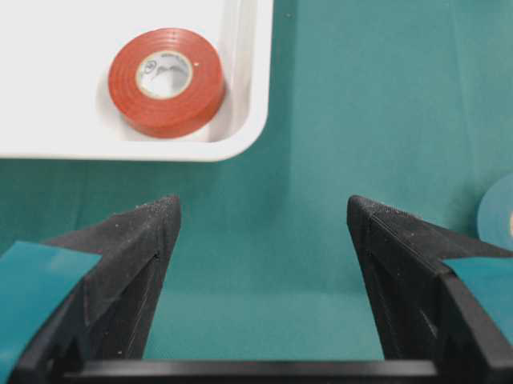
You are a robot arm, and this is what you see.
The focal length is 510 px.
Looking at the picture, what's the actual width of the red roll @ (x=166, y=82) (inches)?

2.8 in.

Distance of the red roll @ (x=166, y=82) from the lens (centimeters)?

33.9 cm.

